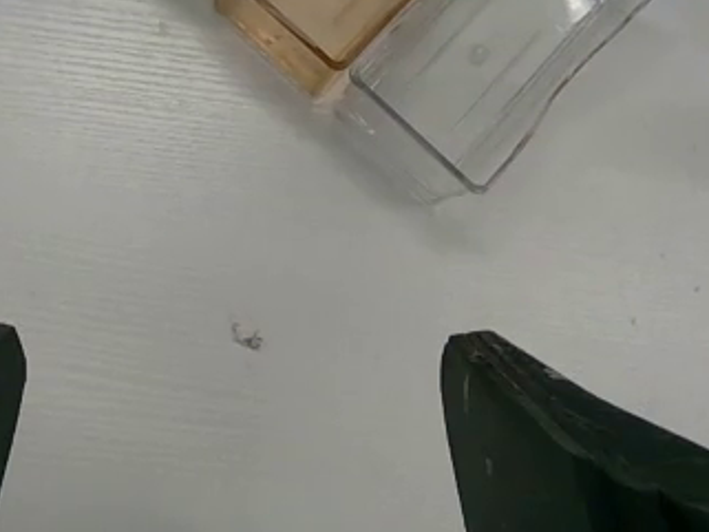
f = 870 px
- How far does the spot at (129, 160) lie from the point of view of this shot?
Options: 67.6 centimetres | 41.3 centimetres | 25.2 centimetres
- 41.3 centimetres
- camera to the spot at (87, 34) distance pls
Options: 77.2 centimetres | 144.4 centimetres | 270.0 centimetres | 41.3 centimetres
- 41.3 centimetres
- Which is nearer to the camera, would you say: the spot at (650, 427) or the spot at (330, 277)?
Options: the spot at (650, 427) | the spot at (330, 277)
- the spot at (650, 427)
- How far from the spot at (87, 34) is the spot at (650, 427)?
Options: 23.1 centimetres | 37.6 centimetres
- 37.6 centimetres
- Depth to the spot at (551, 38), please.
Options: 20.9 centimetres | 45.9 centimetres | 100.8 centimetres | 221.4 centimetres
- 45.9 centimetres
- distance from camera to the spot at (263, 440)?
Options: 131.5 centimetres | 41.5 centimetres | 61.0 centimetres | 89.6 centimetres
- 41.5 centimetres
